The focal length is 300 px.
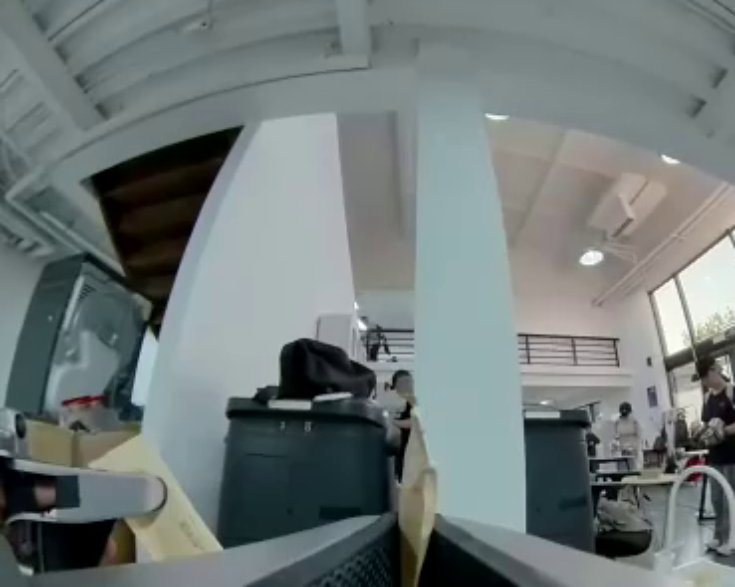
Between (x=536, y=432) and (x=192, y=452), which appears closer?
(x=536, y=432)

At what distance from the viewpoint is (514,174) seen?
4.88m

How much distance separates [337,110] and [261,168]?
44.4cm

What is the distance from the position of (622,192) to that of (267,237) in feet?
18.42

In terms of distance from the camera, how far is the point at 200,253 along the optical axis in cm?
107.3

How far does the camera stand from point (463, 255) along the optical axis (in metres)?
0.65

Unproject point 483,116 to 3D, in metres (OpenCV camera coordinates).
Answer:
(0.352, -0.599, 0.921)

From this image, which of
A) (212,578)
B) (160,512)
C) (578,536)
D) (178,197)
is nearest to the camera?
(212,578)

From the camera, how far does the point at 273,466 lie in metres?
0.77

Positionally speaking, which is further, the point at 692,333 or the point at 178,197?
the point at 692,333

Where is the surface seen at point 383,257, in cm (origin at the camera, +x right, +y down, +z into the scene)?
(34.1, -80.1, 681.2)

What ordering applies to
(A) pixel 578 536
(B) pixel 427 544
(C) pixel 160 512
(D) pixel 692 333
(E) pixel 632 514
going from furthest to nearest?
(D) pixel 692 333 > (E) pixel 632 514 > (A) pixel 578 536 > (C) pixel 160 512 > (B) pixel 427 544

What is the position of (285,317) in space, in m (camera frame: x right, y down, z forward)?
(-0.475, 0.129, 1.760)

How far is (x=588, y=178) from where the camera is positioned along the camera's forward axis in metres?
4.35

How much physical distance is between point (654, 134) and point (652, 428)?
20.693ft

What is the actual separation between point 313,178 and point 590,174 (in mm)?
4701

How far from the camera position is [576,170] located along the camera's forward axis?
4.34 meters

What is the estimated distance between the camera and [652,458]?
12.229ft

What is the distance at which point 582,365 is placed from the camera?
17.849ft

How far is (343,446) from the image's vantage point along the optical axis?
78.9cm

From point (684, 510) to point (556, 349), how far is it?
4.25 metres

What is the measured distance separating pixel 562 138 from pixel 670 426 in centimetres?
568.1
